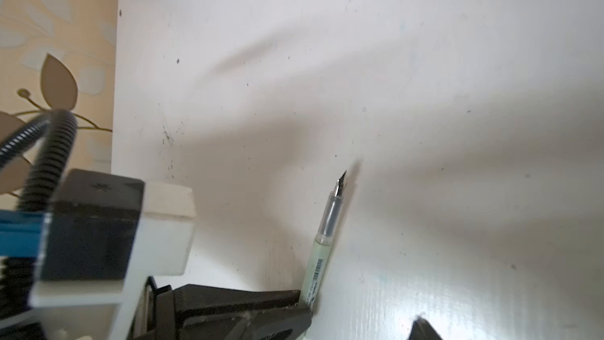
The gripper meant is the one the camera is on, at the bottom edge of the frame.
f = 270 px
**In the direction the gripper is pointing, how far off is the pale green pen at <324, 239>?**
8.4 cm.

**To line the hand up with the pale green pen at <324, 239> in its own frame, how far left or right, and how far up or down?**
Left: 0.4 cm, then down: 2.6 cm.

